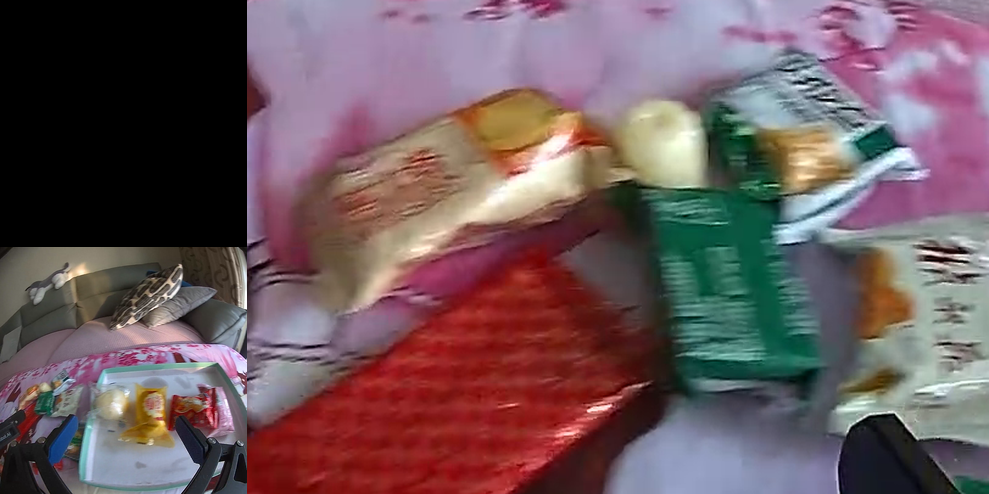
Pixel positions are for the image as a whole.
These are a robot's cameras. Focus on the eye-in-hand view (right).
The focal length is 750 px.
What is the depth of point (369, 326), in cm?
22.4
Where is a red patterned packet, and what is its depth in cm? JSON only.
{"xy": [429, 443], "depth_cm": 18.9}
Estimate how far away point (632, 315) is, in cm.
21.9
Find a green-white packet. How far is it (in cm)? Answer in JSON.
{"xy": [805, 130], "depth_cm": 23.6}
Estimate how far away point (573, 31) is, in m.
0.313
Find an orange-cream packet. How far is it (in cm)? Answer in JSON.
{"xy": [452, 200], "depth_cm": 21.2}
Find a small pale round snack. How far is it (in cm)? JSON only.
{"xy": [666, 144], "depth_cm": 22.9}
